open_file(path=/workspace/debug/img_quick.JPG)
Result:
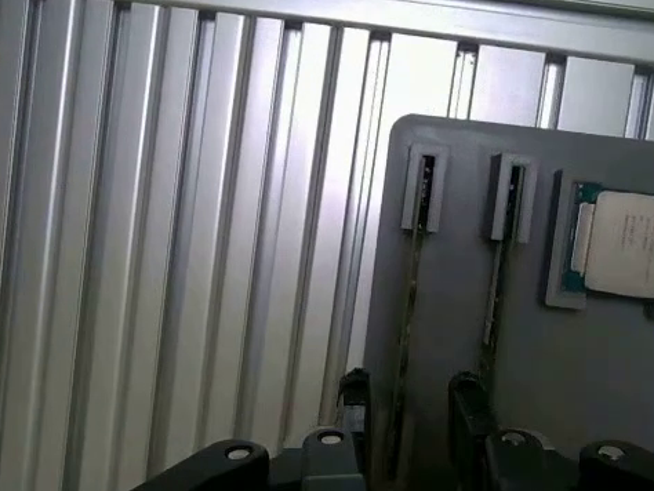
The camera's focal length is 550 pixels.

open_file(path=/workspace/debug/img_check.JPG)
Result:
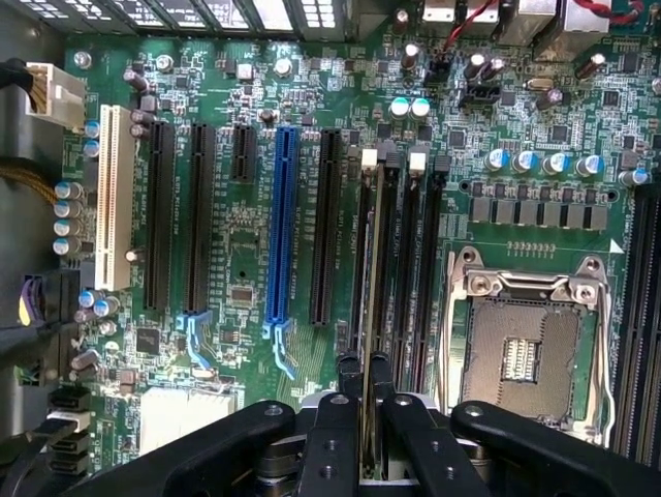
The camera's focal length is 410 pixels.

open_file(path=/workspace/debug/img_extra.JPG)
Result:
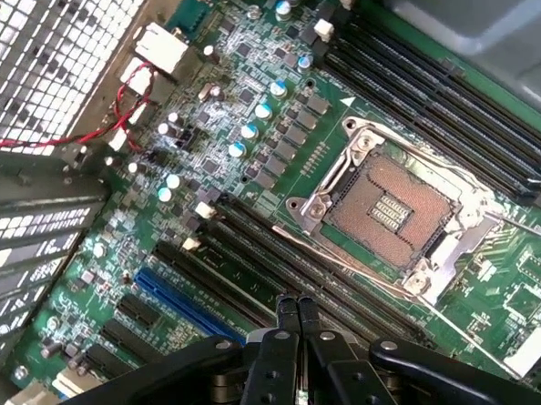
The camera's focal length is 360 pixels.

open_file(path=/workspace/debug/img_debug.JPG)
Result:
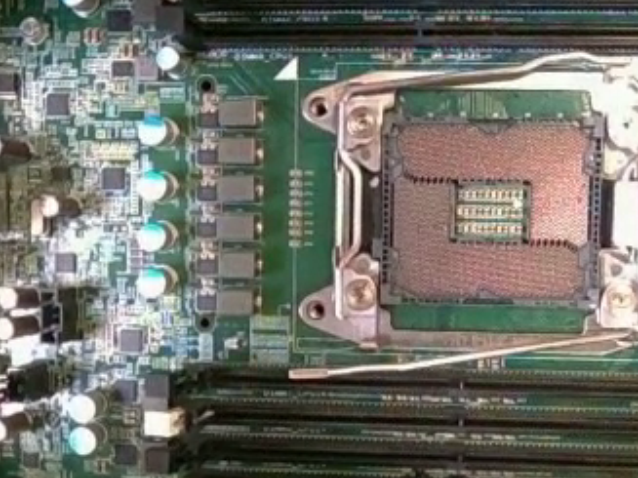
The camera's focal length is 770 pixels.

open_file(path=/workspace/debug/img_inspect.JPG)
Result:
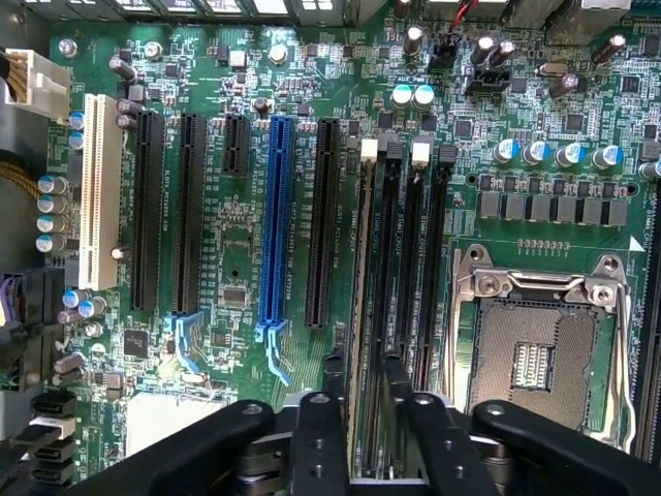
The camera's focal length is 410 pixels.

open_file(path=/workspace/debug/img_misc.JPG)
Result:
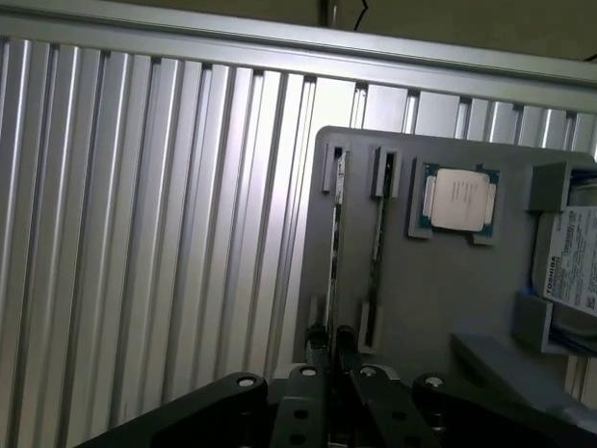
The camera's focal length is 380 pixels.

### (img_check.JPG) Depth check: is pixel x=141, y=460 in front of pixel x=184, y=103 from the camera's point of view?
yes

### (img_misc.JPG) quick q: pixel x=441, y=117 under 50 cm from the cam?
yes

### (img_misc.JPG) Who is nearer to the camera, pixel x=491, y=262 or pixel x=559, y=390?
pixel x=559, y=390

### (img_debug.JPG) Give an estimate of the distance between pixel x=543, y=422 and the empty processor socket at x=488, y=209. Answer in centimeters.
about 6.0 cm

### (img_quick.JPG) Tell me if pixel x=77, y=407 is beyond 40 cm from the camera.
no

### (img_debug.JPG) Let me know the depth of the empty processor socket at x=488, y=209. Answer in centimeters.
about 20.8 cm

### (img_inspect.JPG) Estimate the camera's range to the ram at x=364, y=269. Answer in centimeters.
about 17.9 cm

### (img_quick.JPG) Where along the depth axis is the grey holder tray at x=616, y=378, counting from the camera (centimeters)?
about 23.0 cm

